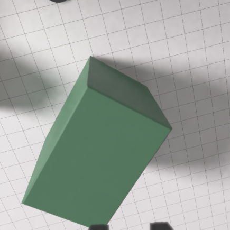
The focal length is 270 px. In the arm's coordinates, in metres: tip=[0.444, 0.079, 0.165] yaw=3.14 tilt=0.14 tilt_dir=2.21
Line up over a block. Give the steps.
Block: at (97, 147)
Spot straight below the gripper: (114, 130)
Error right in the image ≈ -0.012 m
Error up in the image ≈ -0.010 m
Image right, in the arm's axes = (cos(yaw), sin(yaw)) = (cos(3.14), sin(3.14)) = (-1.000, 0.002)
Image up, in the arm's axes = (-sin(yaw), cos(yaw)) = (-0.002, -1.000)
Move = error right × image right + error up × image up = -0.012 × (-1.000, 0.002) + (-0.010) × (-0.002, -1.000) = (0.012, 0.010) m
New position = tip + move = (0.444, 0.079) + (0.012, 0.010) = (0.456, 0.089) m
Length of the move = √(0.012² + 0.010²) = 0.016 m
Lined up before moving (within 0.02 m)? 0.016 < 0.02, so yes
